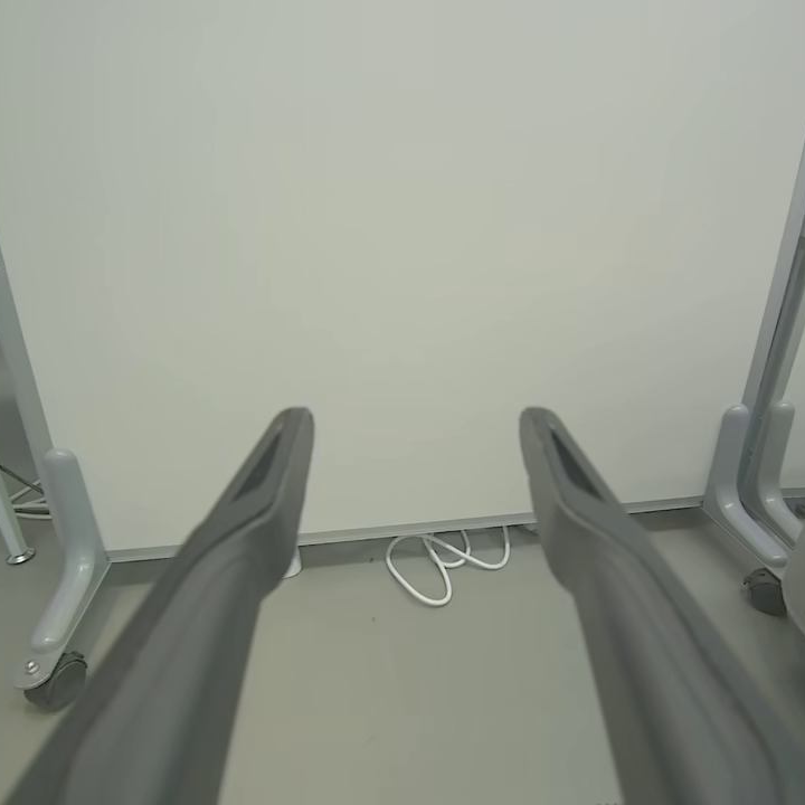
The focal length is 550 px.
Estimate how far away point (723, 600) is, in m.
0.784
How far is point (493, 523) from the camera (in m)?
0.843
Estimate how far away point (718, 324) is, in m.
0.765
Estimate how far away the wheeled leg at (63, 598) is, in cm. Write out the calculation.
Physical span ≈ 28.4 cm
Endpoints: (49, 710), (81, 471)
Apparent span = sqrt((81 - 49)^2 + (710 - 471)^2) = 241 px
Distance = focal length * physical span / apparent span = 550 * 28.4 / 241 = 64.8 cm
